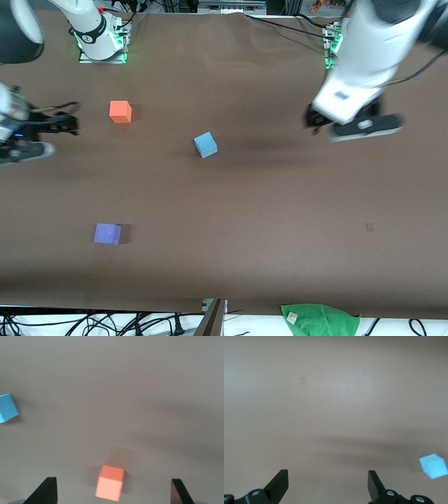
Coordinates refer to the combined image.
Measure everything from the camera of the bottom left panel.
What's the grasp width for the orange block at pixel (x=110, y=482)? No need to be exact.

0.07m

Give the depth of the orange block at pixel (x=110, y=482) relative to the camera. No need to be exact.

0.50m

